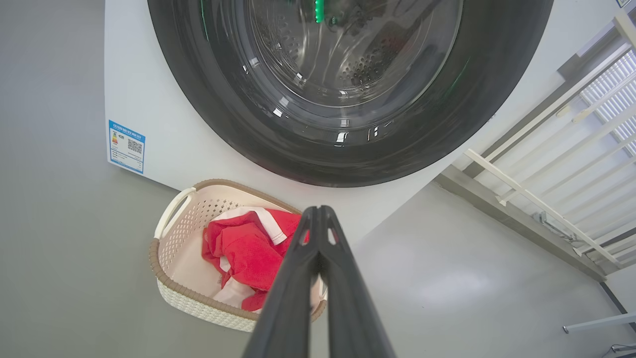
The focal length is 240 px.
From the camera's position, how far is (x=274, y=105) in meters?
0.38

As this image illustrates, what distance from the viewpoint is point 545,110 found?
1252 mm

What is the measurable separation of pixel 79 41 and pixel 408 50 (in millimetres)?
965

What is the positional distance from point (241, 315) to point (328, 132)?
1.020ft

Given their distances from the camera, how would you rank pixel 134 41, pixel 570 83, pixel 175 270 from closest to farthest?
1. pixel 134 41
2. pixel 175 270
3. pixel 570 83

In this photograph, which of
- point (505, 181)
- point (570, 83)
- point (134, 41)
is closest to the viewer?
point (134, 41)

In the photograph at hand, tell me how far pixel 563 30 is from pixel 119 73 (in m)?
0.65

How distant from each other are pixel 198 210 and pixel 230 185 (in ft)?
0.25

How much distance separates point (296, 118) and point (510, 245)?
1567 mm

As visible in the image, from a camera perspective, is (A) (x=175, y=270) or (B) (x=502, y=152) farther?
(B) (x=502, y=152)

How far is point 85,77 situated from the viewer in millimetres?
625

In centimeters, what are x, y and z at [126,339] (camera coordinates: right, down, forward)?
(-29.1, 25.2, 34.5)

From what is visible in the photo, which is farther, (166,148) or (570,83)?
(570,83)

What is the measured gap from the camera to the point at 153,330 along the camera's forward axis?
36.8 centimetres

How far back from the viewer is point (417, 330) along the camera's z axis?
2.036ft

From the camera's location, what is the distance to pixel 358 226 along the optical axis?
568mm

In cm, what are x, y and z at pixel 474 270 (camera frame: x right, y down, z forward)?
(63.6, 40.0, 96.7)

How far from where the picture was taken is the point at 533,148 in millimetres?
1404

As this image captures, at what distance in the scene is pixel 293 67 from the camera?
378mm

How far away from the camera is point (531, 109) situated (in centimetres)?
127.3

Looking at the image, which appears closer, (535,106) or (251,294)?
(251,294)

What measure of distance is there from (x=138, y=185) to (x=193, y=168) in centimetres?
14.6

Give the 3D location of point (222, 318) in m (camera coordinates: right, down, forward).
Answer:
(-0.146, 0.223, 0.359)
